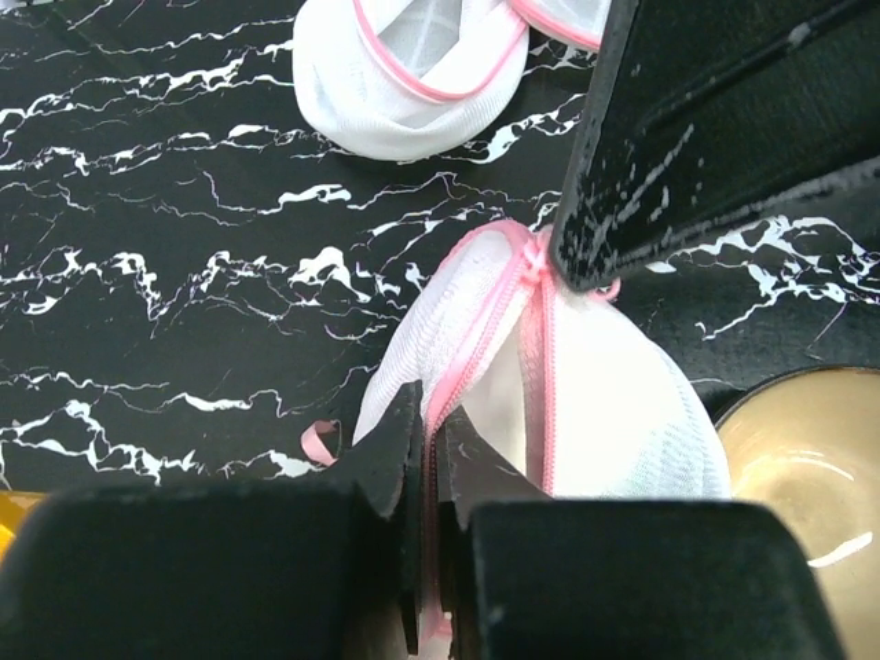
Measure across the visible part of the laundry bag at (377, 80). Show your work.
Real size ≈ 14.2 cm
Endpoints: (294, 80), (519, 80)
Size in pixels = 519 - 294 = 225 px
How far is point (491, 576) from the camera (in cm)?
3.4
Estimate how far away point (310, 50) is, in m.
0.33
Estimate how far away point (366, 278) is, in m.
0.34
